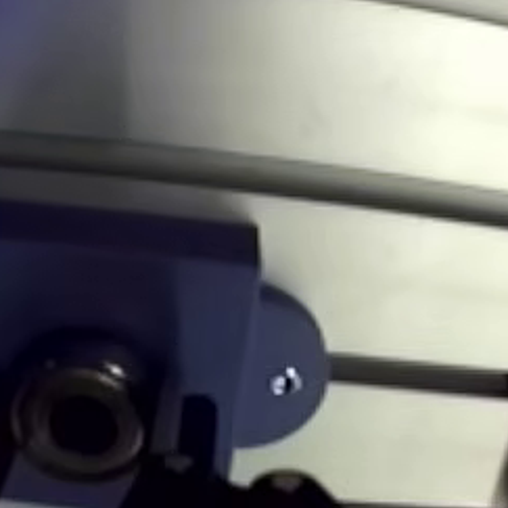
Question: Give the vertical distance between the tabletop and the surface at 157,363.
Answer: 2.6 centimetres.

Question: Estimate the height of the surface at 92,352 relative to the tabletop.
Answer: 3.3 centimetres.

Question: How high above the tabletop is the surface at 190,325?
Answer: 2.5 centimetres.

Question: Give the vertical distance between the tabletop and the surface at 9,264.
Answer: 2.5 centimetres.

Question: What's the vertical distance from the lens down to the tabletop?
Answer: 18.2 centimetres.

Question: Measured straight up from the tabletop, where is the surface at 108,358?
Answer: 3.2 centimetres.

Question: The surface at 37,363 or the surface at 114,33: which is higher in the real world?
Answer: The surface at 37,363.

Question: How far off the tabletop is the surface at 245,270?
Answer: 2.5 centimetres.

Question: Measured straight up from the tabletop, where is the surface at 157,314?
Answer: 2.6 centimetres.

